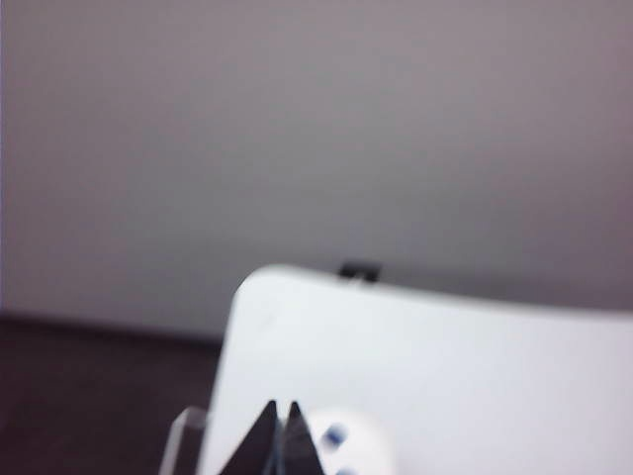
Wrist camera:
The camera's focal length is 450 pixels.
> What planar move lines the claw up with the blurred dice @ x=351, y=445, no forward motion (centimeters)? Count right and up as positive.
+2.8, -22.5
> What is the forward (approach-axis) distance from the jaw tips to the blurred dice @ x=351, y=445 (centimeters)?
16.0
